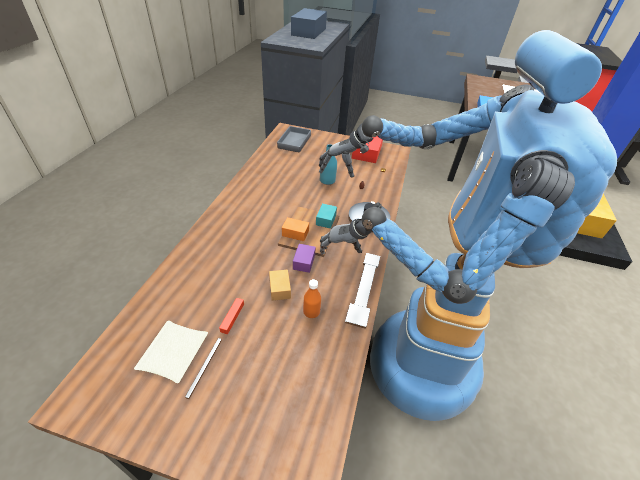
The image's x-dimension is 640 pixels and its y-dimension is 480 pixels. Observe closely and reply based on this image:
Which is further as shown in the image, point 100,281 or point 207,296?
point 100,281

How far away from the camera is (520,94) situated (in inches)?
44.87

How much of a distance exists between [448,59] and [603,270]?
3027 millimetres

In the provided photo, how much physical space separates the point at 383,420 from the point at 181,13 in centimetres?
472.1

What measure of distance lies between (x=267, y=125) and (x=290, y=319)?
2.026 metres

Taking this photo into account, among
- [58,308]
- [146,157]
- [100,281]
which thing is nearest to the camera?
[58,308]

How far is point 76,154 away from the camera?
330.5 cm

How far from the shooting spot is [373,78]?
187.62 inches

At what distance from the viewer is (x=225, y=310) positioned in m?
1.261

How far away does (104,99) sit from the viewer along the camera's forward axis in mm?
3463

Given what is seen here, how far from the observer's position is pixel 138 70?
12.442 ft

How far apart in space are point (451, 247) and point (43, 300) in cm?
270.9

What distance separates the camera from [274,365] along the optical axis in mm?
1125

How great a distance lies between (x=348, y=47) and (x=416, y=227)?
1609mm

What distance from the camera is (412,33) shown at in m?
4.304

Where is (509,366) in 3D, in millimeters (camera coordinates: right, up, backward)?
(1060, -708, -2021)

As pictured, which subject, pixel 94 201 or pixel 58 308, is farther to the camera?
pixel 94 201

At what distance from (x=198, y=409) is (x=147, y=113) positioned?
12.600 feet

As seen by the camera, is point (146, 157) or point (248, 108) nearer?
point (146, 157)

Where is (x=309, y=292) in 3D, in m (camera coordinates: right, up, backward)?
(-0.034, -0.172, -1.186)

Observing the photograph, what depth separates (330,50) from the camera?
8.424 ft

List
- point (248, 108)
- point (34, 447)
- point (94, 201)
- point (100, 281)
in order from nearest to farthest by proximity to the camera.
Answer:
point (34, 447)
point (100, 281)
point (94, 201)
point (248, 108)

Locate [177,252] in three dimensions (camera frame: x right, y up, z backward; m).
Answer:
(-0.571, -0.050, -1.447)
